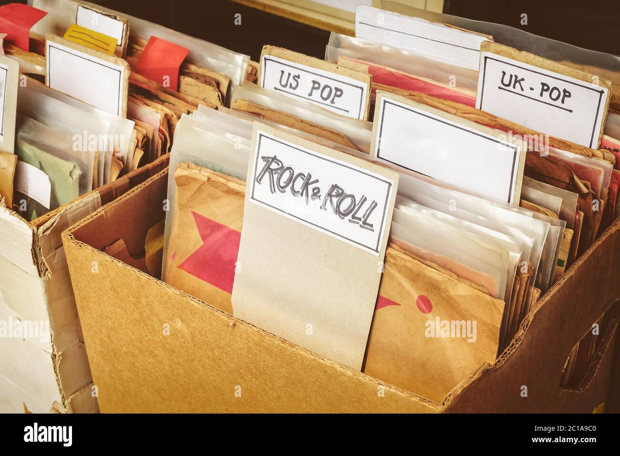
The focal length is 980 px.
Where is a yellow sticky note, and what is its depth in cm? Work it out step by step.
Position in the image: (90, 39)
Edges: (66, 31), (115, 47)
Size in the image = sqrt((115 - 66)^2 + (47 - 31)^2) = 52 px
Actual size ≈ 3.5 cm
Depth = focal length * actual size / size in the image = 980 * 3.5 / 52 = 66.0 cm
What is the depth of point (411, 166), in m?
0.53
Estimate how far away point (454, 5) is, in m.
0.78
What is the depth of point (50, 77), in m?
0.62
